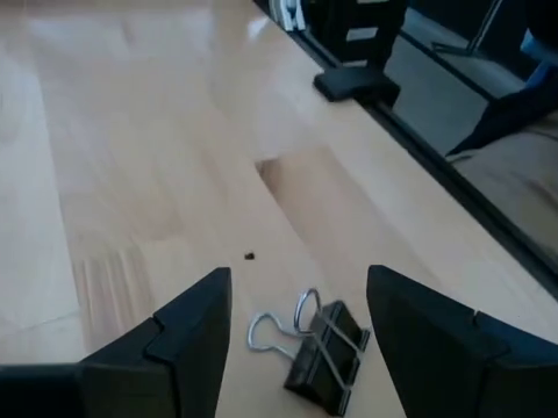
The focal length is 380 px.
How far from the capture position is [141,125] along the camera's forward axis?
0.693 feet

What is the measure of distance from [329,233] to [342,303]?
42 mm

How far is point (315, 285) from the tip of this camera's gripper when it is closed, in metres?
0.048

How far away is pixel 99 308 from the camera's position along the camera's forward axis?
136 mm

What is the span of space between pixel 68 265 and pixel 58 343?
0.107 feet

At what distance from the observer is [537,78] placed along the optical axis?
57.3cm

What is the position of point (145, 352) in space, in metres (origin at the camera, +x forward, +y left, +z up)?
(0.059, 0.022, -0.023)

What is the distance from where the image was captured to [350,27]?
1.532ft

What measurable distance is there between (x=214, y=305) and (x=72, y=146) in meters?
0.156

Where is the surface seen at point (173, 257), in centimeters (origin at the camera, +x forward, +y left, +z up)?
(15.5, 4.4, -2.0)

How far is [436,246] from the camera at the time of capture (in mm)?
178

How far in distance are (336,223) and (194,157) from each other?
0.269ft

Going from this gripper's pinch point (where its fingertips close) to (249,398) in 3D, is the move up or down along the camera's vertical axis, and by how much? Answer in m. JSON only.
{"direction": "down", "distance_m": 0.042}

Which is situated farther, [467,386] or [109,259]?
[109,259]

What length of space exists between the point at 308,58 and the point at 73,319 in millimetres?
245

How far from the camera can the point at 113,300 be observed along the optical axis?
13.9cm

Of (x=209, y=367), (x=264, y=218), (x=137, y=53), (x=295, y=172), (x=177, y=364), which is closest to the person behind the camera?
(x=177, y=364)

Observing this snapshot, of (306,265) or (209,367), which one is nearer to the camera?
(209,367)

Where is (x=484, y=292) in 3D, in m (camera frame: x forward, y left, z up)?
(0.164, -0.088, -0.036)

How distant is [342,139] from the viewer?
227 millimetres

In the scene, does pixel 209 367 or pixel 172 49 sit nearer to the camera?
pixel 209 367

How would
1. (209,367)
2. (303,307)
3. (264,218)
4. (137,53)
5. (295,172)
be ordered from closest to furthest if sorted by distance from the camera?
(209,367), (303,307), (264,218), (295,172), (137,53)

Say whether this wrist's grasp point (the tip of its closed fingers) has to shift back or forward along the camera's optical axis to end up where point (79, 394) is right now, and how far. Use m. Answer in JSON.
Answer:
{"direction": "back", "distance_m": 0.075}

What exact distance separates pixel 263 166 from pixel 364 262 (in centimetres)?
7.4

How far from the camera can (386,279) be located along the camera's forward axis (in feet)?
0.309

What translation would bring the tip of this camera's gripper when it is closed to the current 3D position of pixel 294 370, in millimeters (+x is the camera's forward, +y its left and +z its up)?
(17, 0, -34)

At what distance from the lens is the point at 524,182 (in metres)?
0.493
